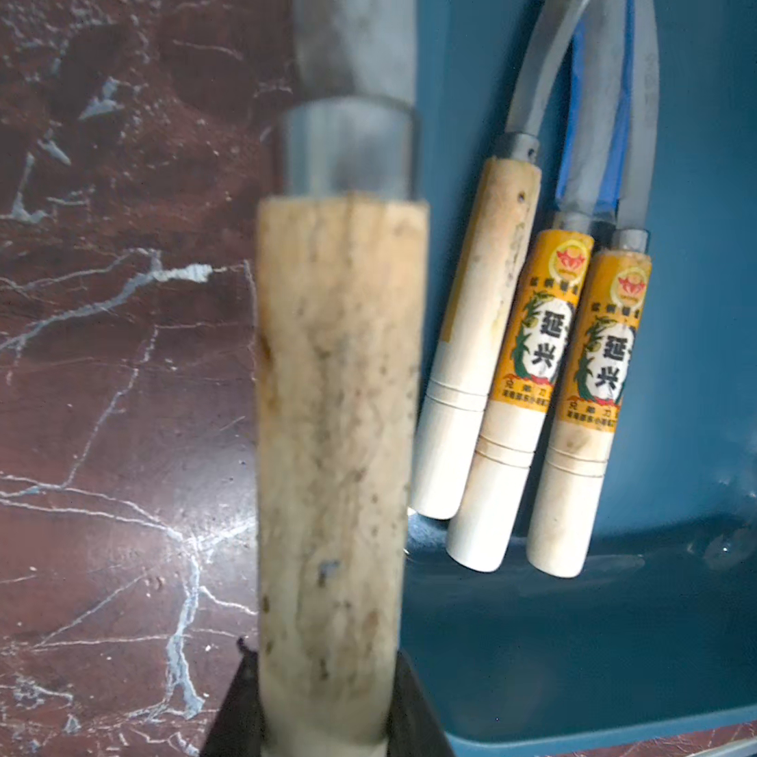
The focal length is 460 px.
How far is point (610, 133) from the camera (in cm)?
17.4
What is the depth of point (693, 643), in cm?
19.9
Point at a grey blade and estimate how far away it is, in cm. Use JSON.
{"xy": [355, 38], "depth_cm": 4.9}
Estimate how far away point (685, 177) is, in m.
0.197
